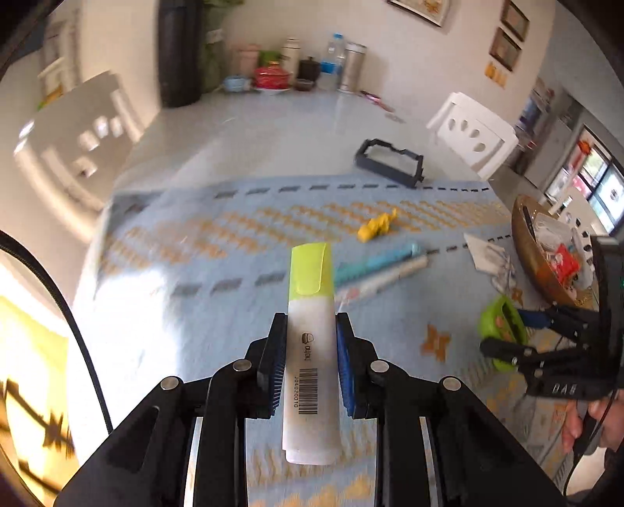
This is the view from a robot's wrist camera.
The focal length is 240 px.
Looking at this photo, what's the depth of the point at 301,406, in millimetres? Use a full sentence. From where the picture was taken, the point at 301,406 is about 88 mm away.
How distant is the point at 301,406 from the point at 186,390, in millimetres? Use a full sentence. The actual distance between the point at 186,390 and the point at 301,406 is close to 48 mm.
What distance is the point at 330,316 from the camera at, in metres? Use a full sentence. The z-distance from the camera to the point at 330,316 is 0.11 m.
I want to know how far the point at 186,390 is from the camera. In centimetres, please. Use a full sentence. Measured from the camera, the point at 186,390 is 6 cm away.
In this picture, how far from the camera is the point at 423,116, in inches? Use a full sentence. From the viewpoint of this photo, the point at 423,116 is 35 in away.
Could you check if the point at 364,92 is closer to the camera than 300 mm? No.
